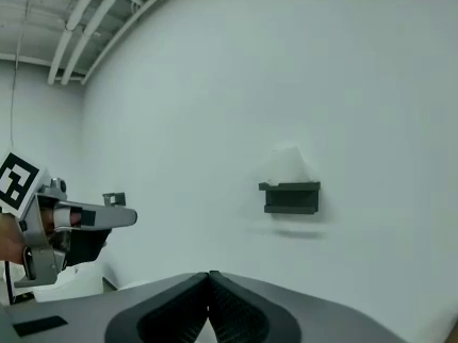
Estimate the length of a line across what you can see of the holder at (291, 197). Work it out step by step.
Real size ≈ 16.7 cm
Edge pixels: (265, 198), (319, 198)
Apparent size = 319 - 265 = 54 px
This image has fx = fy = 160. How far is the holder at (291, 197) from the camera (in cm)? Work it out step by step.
Distance from the camera = focal length * real size / apparent size = 160 * 16.7 / 54 = 49.5 cm
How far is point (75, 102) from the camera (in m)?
1.579
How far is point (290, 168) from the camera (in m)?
0.425
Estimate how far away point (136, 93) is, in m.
0.895
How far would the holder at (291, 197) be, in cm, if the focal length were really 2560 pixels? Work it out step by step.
Distance from the camera = focal length * real size / apparent size = 2560 * 16.7 / 54 = 791.7 cm
